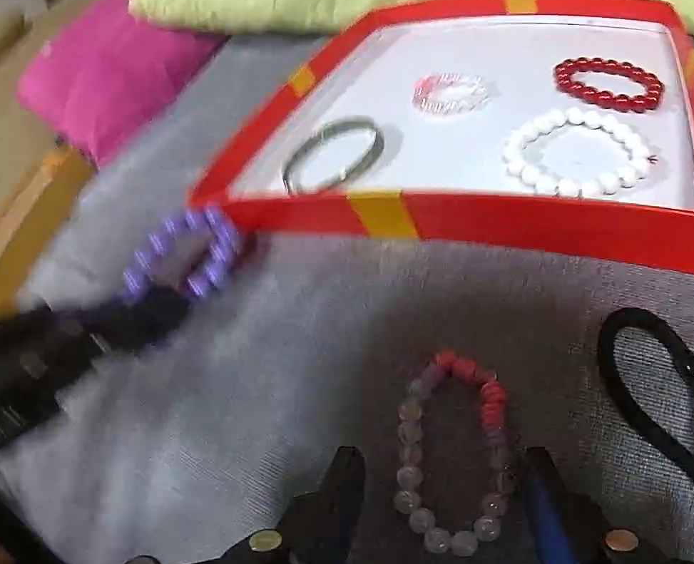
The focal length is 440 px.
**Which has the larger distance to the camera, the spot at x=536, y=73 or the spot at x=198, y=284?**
The spot at x=536, y=73

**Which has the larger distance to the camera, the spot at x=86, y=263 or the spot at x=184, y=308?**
The spot at x=86, y=263

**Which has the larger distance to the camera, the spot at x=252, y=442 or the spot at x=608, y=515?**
The spot at x=252, y=442

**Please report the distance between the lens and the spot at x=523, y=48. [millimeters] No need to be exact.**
About 262 mm

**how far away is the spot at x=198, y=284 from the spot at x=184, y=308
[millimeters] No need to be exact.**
About 15 mm

